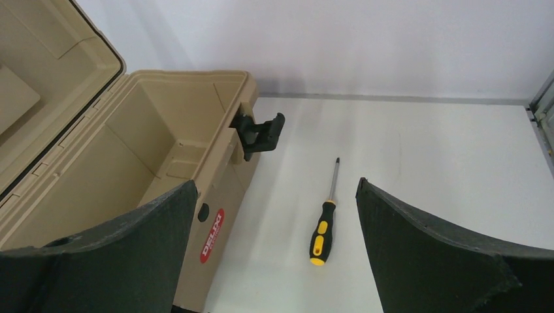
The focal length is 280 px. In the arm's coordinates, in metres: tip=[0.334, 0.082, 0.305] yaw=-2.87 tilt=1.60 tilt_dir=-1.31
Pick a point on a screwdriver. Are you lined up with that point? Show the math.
Screwdriver: pixel (322, 237)
Spot straight below the gripper: (316, 311)
Offset right in the picture ≈ 0.018 m
Offset up in the picture ≈ 0.087 m
Picture right, in the arm's axes = (cos(yaw), sin(yaw)) = (cos(-2.87), sin(-2.87)) = (-0.963, -0.268)
Picture up, in the arm's axes = (-sin(yaw), cos(yaw)) = (0.268, -0.963)
Move = offset right × picture right + offset up × picture up = 0.018 × (-0.963, -0.268) + 0.087 × (0.268, -0.963) = (0.006, -0.089) m
Target = tip + move = (0.334, 0.082) + (0.006, -0.089) = (0.340, -0.007) m
Distance to move = √(0.006² + (-0.089)²) = 0.089 m
Lined up (within 0.02 m)? 0.089 ≥ 0.02, so no
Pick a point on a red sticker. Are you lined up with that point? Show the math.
Red sticker: pixel (214, 231)
Spot straight below the gripper: (316, 311)
Offset right in the picture ≈ -0.129 m
Offset up in the picture ≈ 0.092 m
Picture right, in the arm's axes = (cos(yaw), sin(yaw)) = (cos(-2.87), sin(-2.87)) = (-0.963, -0.268)
Picture up, in the arm's axes = (-sin(yaw), cos(yaw)) = (0.268, -0.963)
Move = offset right × picture right + offset up × picture up = -0.129 × (-0.963, -0.268) + 0.092 × (0.268, -0.963) = (0.149, -0.054) m
Target = tip + move = (0.334, 0.082) + (0.149, -0.054) = (0.483, 0.028) m
Distance to move = √(0.149² + (-0.054)²) = 0.158 m
Lined up (within 0.02 m)? 0.158 ≥ 0.02, so no
